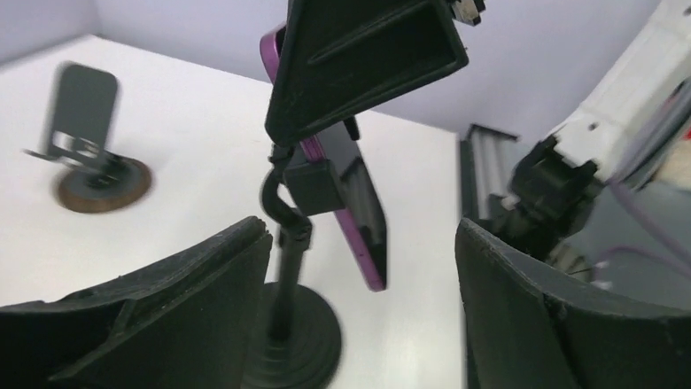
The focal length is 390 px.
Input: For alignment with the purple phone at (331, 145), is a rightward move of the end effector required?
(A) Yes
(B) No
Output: (B) No
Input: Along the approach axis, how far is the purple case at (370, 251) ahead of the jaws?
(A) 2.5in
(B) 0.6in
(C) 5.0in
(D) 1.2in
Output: (B) 0.6in
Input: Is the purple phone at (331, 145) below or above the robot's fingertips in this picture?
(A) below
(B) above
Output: (B) above
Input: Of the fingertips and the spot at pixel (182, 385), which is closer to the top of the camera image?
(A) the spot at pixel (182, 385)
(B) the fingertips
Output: (B) the fingertips
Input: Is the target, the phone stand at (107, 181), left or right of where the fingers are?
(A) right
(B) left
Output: (B) left
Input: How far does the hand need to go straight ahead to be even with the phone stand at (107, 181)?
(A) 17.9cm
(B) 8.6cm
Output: (A) 17.9cm
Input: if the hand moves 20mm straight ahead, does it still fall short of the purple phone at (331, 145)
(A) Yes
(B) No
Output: (A) Yes
